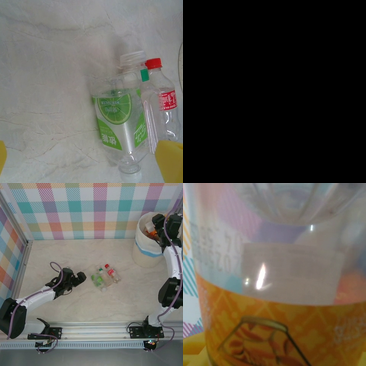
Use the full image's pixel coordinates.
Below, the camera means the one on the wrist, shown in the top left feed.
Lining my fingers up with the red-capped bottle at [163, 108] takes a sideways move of 141 mm right.
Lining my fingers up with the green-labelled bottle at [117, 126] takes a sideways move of 48 mm right.
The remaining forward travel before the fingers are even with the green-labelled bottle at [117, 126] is 82 mm.
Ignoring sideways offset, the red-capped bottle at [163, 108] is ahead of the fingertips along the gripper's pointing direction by 143 mm.
